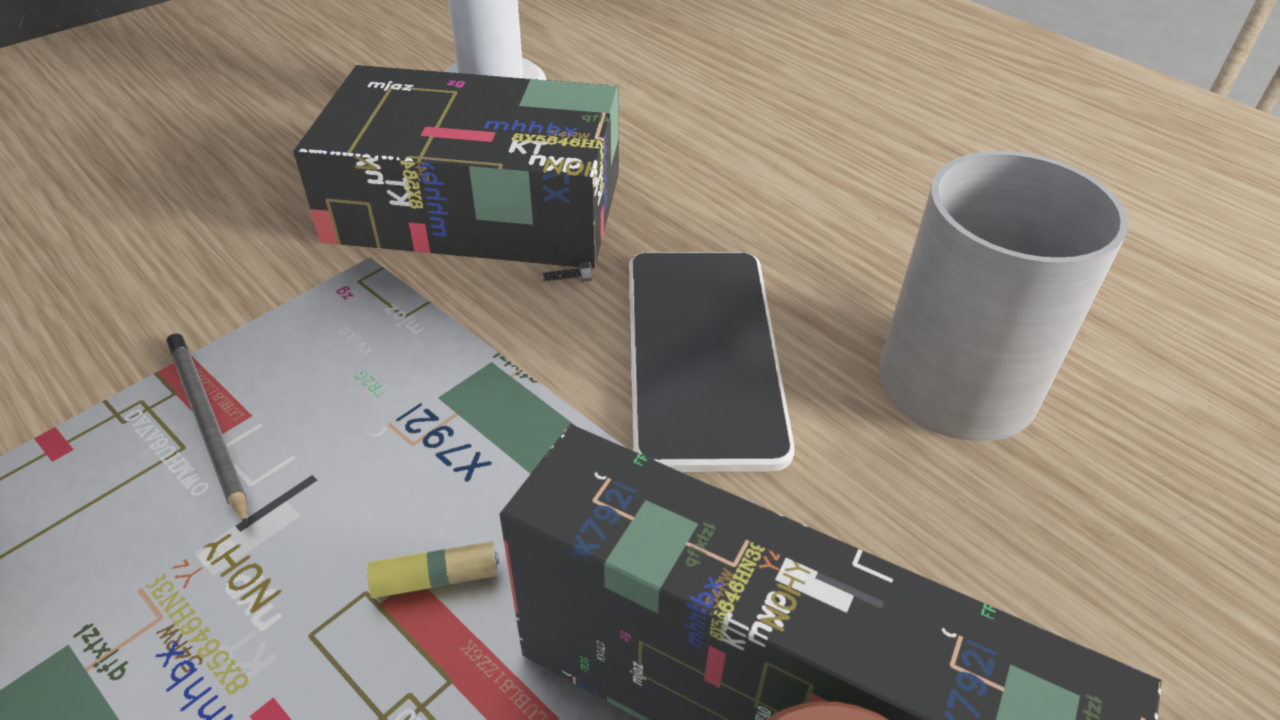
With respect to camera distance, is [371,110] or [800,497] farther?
[371,110]

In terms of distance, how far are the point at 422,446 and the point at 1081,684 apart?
0.284 m

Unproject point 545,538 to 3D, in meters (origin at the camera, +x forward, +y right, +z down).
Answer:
(0.273, -0.029, 0.054)

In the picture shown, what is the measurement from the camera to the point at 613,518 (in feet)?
0.906

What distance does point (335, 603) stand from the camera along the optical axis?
35.9cm

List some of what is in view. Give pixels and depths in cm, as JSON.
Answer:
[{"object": "battery", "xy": [432, 569], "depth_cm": 35.5}, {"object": "box", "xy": [464, 165], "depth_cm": 47.0}]

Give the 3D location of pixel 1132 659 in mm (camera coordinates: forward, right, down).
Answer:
(348, 191, 116)

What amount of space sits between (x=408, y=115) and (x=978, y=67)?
0.438 m

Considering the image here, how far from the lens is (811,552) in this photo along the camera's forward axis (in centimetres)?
26.9

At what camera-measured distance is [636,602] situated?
27.1 cm

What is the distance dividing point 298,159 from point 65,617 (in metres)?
0.248

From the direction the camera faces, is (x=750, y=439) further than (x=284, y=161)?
No

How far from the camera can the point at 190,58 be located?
675 millimetres

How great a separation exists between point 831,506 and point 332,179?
31.3cm

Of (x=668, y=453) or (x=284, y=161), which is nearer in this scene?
(x=668, y=453)

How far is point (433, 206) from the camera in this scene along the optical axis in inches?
19.34

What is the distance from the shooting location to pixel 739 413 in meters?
0.423

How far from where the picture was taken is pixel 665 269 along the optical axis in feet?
1.629
